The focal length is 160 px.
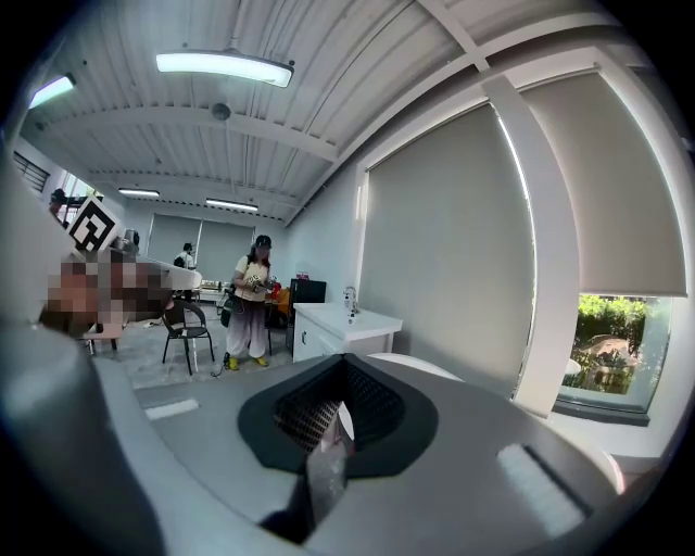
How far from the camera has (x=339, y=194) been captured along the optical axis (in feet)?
7.322

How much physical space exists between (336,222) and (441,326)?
5.966 ft

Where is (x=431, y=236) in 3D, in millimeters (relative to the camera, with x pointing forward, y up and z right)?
(1152, 305, 643)

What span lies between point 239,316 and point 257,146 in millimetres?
2340

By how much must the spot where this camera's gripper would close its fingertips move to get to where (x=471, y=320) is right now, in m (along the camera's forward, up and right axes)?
(0.747, -0.226, 0.778)

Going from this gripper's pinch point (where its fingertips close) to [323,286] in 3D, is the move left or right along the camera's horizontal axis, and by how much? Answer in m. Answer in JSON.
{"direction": "left", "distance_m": 0.330}

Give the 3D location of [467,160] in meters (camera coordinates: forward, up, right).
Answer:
(0.889, 0.851, 0.880)

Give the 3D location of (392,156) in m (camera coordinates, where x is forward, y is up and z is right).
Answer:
(1.559, 1.331, 0.504)

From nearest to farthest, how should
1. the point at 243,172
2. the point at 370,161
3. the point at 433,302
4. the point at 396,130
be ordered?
the point at 433,302 → the point at 396,130 → the point at 370,161 → the point at 243,172

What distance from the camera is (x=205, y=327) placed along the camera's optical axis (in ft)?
4.863

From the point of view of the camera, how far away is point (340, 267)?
2003mm

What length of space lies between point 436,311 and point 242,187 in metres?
3.992

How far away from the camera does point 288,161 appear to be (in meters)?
2.224

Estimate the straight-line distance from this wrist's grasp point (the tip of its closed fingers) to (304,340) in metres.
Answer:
1.489

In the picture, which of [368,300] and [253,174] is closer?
[368,300]

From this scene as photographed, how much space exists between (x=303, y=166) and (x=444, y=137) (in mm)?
2160

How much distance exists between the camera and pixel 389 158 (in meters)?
1.594

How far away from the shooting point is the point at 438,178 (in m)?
1.105

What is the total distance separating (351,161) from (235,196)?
2.627 meters

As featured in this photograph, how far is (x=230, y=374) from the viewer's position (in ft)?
4.396

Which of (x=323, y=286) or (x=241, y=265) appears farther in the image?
(x=323, y=286)

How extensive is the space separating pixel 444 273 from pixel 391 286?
0.508m

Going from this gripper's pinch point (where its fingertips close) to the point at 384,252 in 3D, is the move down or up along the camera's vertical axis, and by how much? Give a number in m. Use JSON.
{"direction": "up", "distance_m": 0.284}

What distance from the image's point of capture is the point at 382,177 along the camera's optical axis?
1.673 m

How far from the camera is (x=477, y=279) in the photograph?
0.856m

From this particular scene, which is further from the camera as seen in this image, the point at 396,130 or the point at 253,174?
the point at 253,174

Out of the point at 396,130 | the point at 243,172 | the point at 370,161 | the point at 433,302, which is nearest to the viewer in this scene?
the point at 433,302
